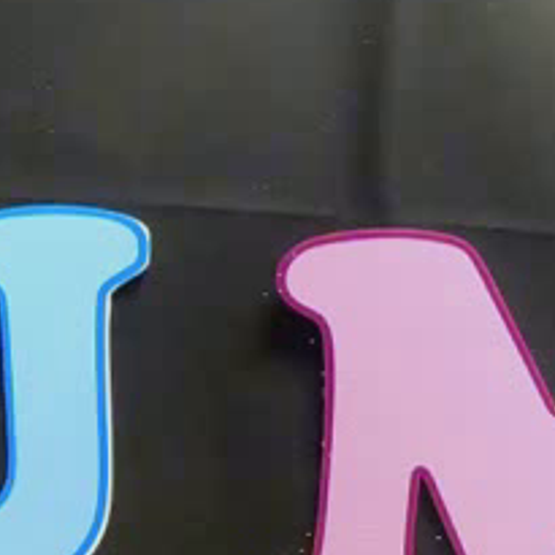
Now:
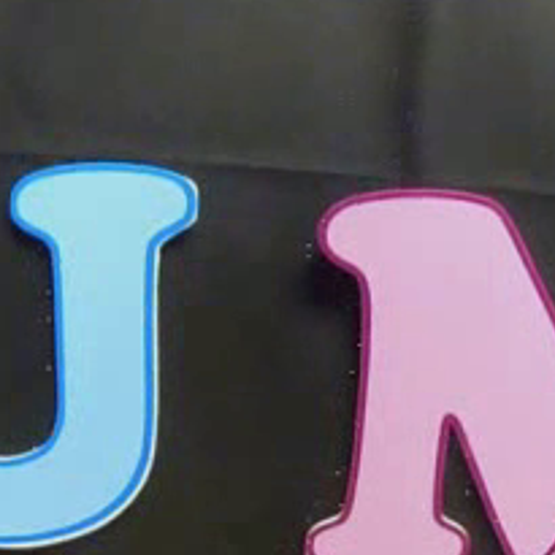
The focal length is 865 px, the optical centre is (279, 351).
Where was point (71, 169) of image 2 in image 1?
[20, 212]
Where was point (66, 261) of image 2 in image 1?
[14, 310]
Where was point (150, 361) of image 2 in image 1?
[103, 413]
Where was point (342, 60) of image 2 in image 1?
[301, 92]
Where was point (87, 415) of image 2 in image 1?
[40, 469]
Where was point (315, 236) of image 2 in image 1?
[275, 281]
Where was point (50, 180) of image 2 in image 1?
out of view
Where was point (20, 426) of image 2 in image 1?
out of view
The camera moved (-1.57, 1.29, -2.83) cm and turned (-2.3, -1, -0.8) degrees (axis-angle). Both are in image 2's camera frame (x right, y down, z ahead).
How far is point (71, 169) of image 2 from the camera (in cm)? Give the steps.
Same point in image 1: (20, 212)
Lens distortion: too large to triangulate
Estimated depth ≈ 54.4 cm
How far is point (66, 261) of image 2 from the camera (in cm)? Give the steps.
Same point in image 1: (14, 310)
Lens distortion: too large to triangulate
Estimated depth ≈ 55.7 cm
